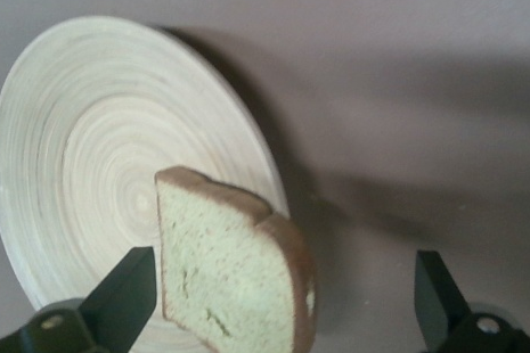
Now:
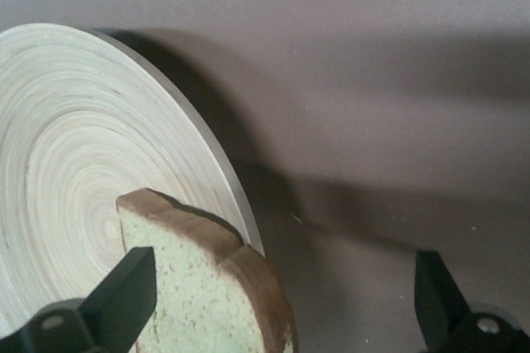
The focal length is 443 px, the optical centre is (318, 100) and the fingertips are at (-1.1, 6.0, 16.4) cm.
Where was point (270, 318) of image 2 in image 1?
[298, 268]
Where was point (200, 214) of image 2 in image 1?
[232, 188]
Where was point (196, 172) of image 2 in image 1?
[232, 152]
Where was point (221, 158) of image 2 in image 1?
[260, 140]
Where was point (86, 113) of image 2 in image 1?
[129, 97]
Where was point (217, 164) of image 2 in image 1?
[255, 145]
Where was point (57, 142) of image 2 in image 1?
[98, 122]
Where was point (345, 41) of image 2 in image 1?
[366, 50]
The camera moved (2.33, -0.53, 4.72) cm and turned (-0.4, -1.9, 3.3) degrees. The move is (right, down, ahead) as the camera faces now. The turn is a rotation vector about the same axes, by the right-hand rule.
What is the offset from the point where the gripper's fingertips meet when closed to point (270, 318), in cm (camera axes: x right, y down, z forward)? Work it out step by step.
Match in image 1: (298, 268)
Lens distortion: small
Without the rotation = (298, 268) rotated by (0.4, 1.9, -3.3) degrees = (322, 265)
Parallax in y = 265 − 318 = -53 px
Pixels from centre = 265 − 100 = 165 px
Depth = (focal length × move down − pixels from centre × move ahead) ÷ parallax = (443 × (-0.53) − 165 × 4.72) ÷ (-53) = (-234.79 − 778.8) ÷ (-53) = -1013.59 ÷ (-53) = 19.1 cm
Right of the camera = (x − centre x) × depth ÷ focal length = (270 − 318) × 19.1 ÷ 443 = -2.1 cm
Down from the camera = (y − centre y) × depth ÷ focal length = (318 − 100) × 19.1 ÷ 443 = 9.4 cm
From the fingertips = (right, down, depth) − fingertips = (-2.1, 9.4, 19.1) − (-1.1, 6.0, 16.4) = (-1.0, 3.4, 2.7) cm
Between the fingers? no
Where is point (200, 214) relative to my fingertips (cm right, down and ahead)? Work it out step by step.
Match in image 1: (232, 188)
Lens distortion: small
Without the rotation = (232, 188) rotated by (0.4, 1.9, -3.3) degrees = (252, 189)
Parallax in x = 252 − 200 = 52 px
Pixels from centre = 252 − 318 = -66 px
Depth = (focal length × move right − pixels from centre × move ahead) ÷ parallax = (443 × 2.33 − (-66) × 4.72) ÷ 52 = (1032.19 − (-311.52)) ÷ 52 = 1343.71 ÷ 52 = 25.8 cm
Right of the camera = (x − centre x) × depth ÷ focal length = (200 − 318) × 25.8 ÷ 443 = -6.9 cm
Down from the camera = (y − centre y) × depth ÷ focal length = (214 − 100) × 25.8 ÷ 443 = 6.6 cm
From the fingertips = (right, down, depth) − fingertips = (-6.9, 6.6, 25.8) − (-1.1, 6.0, 16.4) = (-5.8, 0.6, 9.4) cm
Between the fingers? no
